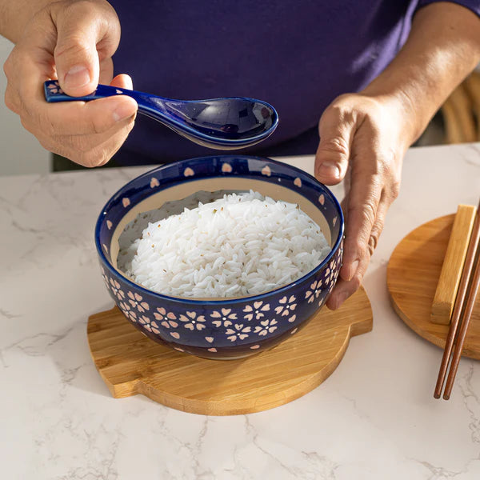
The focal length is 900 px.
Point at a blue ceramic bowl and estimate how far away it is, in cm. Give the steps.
Pixel: (222, 314)
Endpoints: (102, 270), (342, 246)
Apparent span = √((342 - 102)² + (270 - 246)²) = 241 px
Actual span ≈ 15.4 cm
Depth = focal length × actual span / apparent span = 900 × 15.4 / 241 = 57.5 cm
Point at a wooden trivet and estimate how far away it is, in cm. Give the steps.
Pixel: (224, 377)
Endpoints: (102, 372), (370, 329)
Apparent span = √((370 - 102)² + (372 - 329)²) = 271 px
Actual span ≈ 18.4 cm
Depth = focal length × actual span / apparent span = 900 × 18.4 / 271 = 61.1 cm
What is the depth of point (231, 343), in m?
0.564
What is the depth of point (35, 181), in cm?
82.4
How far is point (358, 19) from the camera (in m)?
0.816
